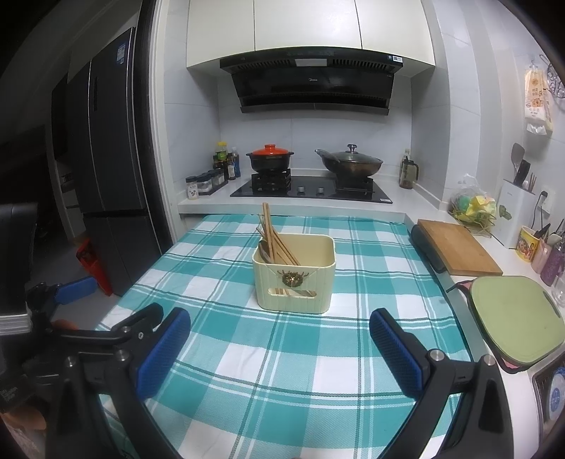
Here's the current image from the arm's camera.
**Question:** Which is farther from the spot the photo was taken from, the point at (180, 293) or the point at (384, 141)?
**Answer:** The point at (384, 141).

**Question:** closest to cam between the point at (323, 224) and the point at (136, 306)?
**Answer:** The point at (136, 306).

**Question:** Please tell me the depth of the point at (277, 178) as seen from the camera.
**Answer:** 1092 millimetres.

